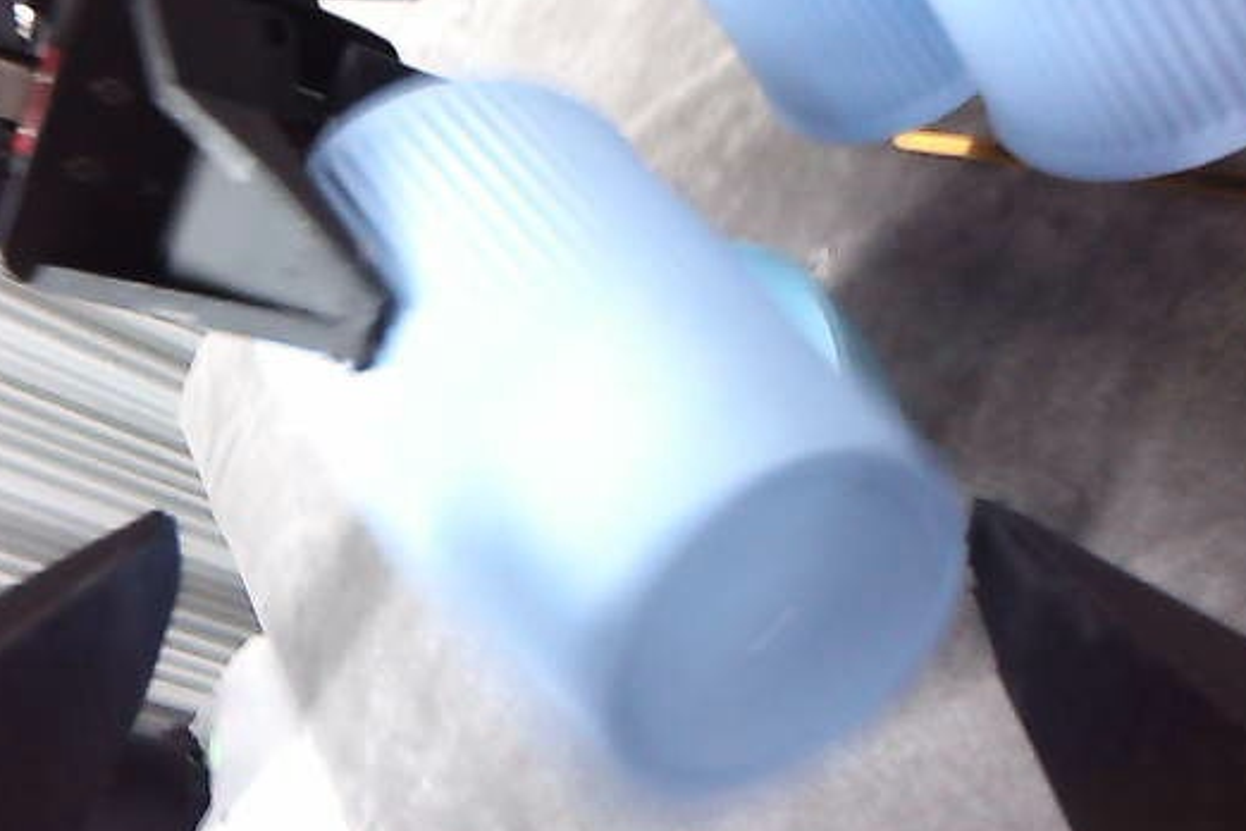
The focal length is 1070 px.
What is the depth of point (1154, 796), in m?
0.090
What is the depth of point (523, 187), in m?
0.175
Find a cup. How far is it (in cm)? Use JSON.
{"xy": [605, 478], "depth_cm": 14.6}
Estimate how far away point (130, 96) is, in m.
0.193
